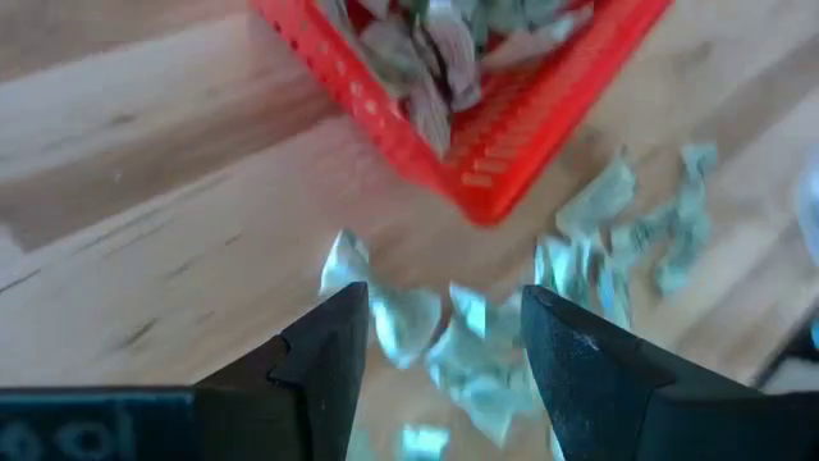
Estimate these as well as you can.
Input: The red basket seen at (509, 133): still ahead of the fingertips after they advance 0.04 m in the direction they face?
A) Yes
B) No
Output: A
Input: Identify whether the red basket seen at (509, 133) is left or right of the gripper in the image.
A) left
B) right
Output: B
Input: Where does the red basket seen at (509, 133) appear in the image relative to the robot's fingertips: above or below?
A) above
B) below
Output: A
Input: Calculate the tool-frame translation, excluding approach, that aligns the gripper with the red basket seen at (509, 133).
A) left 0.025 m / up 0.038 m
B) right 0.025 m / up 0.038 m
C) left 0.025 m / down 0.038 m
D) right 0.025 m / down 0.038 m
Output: B
